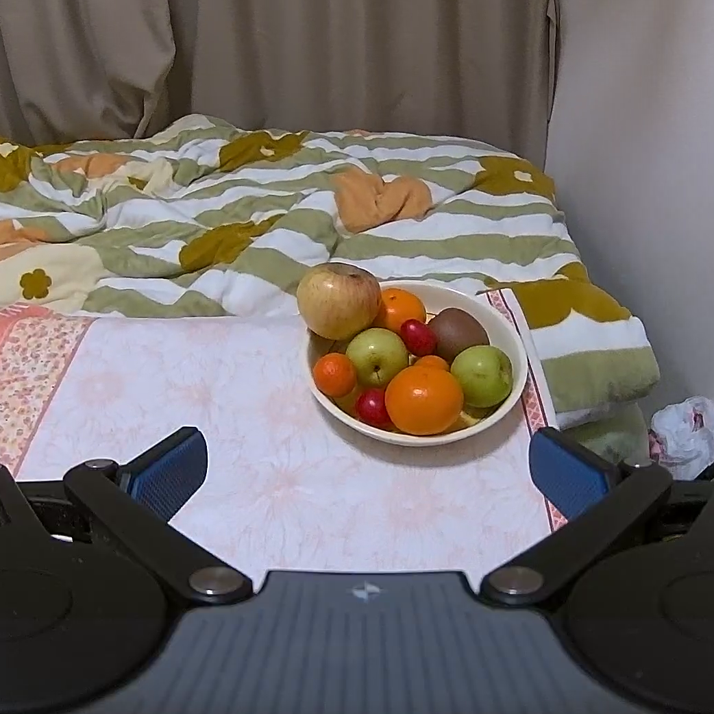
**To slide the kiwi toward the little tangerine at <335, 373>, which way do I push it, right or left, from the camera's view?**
left

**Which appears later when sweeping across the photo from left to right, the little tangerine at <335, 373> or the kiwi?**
the kiwi

